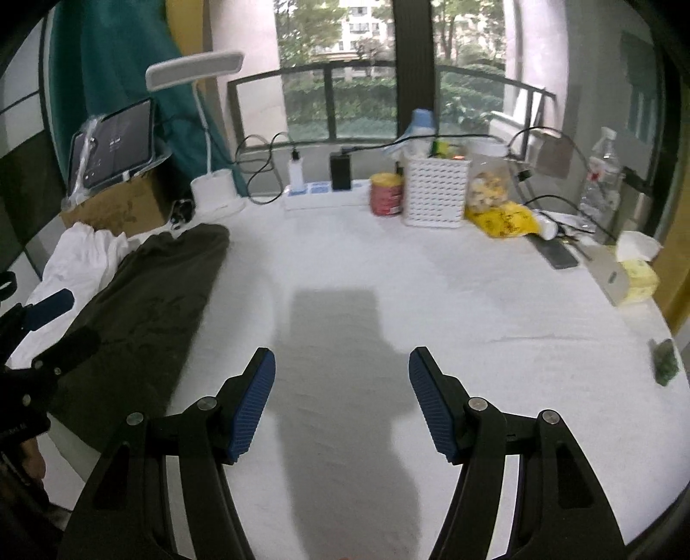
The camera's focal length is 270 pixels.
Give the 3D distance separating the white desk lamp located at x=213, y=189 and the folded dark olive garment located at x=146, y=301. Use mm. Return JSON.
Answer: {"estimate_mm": 277}
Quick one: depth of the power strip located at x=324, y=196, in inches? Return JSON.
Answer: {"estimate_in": 18.1}
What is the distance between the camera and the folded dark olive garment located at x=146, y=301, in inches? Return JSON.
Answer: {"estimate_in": 11.1}
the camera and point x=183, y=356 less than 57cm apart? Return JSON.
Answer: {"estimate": true}
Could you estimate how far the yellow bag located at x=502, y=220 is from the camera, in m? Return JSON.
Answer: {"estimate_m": 0.339}
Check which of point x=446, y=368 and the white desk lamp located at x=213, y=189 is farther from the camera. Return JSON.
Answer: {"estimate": "white desk lamp located at x=213, y=189"}
